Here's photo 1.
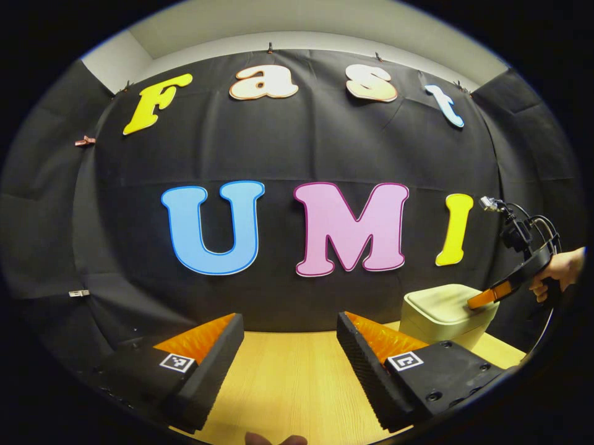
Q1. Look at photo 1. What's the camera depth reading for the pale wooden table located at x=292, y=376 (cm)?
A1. approximately 39.5 centimetres

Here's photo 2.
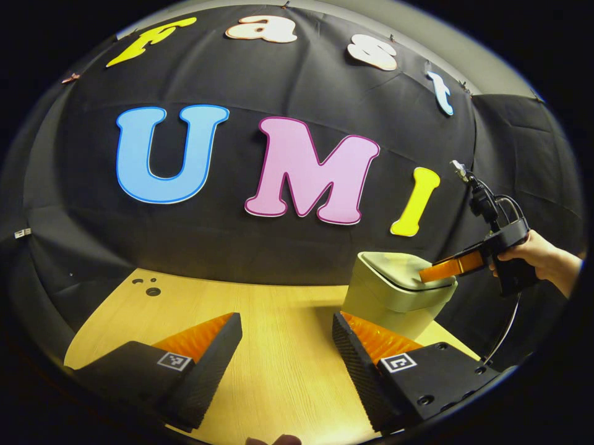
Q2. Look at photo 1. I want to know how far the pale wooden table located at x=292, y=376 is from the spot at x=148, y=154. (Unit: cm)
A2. approximately 93.2 centimetres

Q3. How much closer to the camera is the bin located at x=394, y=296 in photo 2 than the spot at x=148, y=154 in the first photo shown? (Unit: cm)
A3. 23.5 centimetres

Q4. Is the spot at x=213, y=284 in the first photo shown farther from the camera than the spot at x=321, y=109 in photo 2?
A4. yes

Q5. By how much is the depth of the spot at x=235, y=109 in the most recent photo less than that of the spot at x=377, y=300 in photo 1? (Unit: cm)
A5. 19.8 centimetres

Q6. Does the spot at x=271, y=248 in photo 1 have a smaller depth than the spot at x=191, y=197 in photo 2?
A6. no

